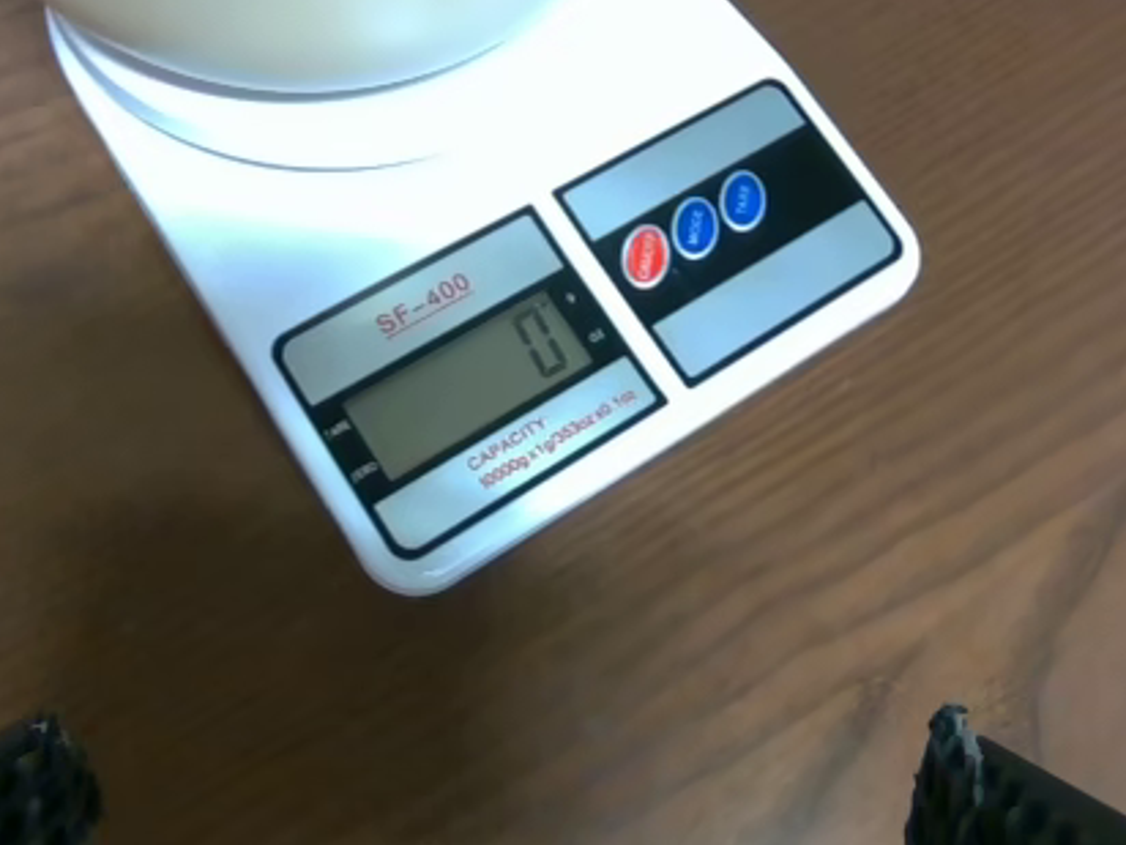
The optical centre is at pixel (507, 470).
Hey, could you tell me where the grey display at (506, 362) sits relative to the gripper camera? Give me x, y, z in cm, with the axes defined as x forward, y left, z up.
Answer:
[19.2, 0.1, 2.3]
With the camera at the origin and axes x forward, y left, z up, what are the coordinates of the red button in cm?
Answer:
[20.2, -3.1, 5.0]
